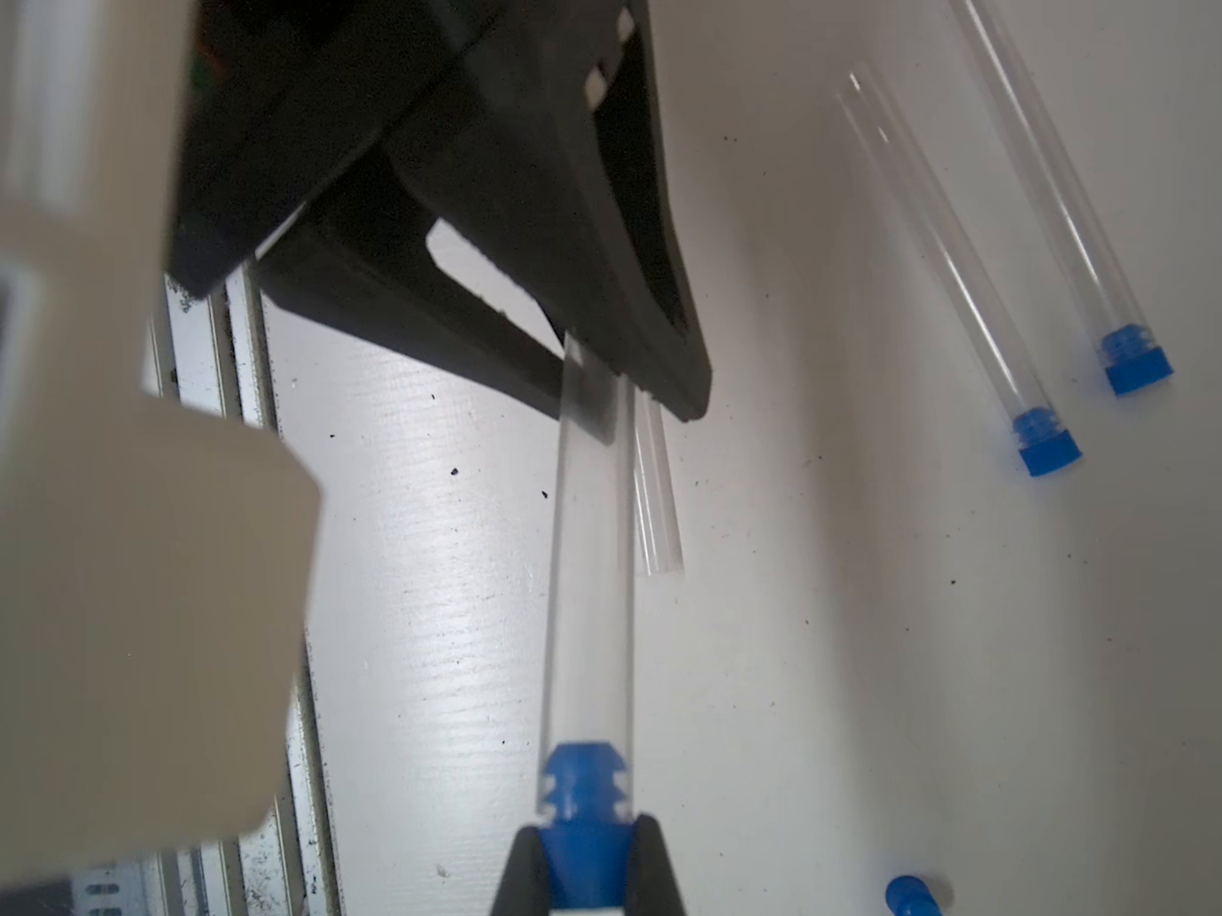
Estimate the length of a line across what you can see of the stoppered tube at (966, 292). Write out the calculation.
True size ≈ 15.9 cm
Edge pixels: (850, 69), (1058, 468)
Size in pixels = √((1058 − 850)² + (468 − 69)²) = 450 px
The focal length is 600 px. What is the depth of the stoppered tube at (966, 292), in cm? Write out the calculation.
Depth = focal length × true size / size in pixels = 600 × 15.9 / 450 = 21.2 cm
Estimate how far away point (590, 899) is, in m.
0.083
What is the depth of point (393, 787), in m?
0.258
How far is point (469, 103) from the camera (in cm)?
6.8
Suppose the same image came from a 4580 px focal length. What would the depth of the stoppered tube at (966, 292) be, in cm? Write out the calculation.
Depth = focal length × true size / size in pixels = 4580 × 15.9 / 450 = 161.8 cm
